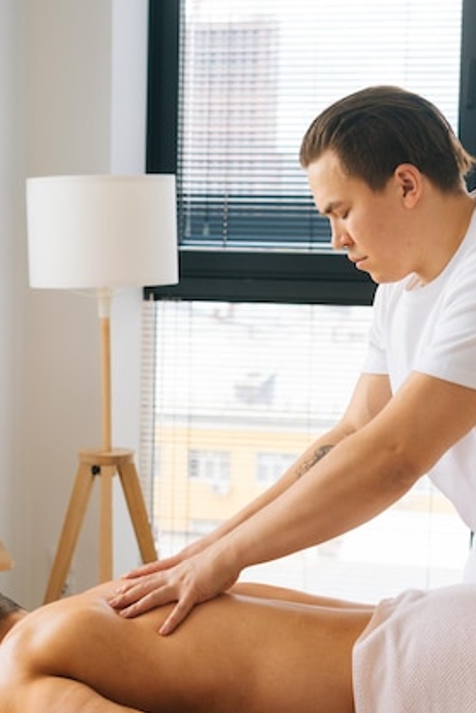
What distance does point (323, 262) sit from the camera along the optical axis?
366cm

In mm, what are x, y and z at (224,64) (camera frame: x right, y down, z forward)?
(-39, -831, 3727)

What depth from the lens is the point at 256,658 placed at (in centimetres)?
171

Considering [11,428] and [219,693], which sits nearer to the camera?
[219,693]

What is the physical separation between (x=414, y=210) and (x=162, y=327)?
6.35 feet

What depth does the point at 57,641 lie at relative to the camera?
171 cm

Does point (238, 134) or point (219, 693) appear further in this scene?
point (238, 134)

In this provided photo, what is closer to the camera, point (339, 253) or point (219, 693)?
point (219, 693)

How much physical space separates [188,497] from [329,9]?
4.72 feet

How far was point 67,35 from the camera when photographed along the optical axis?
11.5 feet

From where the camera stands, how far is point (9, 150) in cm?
344

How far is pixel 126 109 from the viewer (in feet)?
11.8

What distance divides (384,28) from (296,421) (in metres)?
1.12

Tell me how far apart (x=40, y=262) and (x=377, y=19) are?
1252 mm

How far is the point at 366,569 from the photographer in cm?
373

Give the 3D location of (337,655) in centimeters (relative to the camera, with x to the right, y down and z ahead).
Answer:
(13, 39, 169)

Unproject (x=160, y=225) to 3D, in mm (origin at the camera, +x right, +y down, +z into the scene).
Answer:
(-180, -303, 3040)

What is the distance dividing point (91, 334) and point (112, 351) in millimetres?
79

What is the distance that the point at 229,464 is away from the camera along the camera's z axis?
3772 millimetres

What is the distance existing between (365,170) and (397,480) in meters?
0.45

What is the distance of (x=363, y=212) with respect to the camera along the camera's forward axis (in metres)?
1.90
